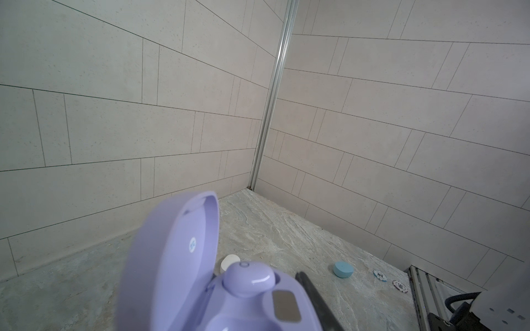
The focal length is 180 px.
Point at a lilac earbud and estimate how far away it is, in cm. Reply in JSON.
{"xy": [249, 278], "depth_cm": 7.6}
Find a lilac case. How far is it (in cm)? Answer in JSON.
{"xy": [225, 300], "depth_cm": 7.1}
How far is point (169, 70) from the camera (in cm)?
47.7
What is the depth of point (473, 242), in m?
0.588
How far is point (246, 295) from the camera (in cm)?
7.3
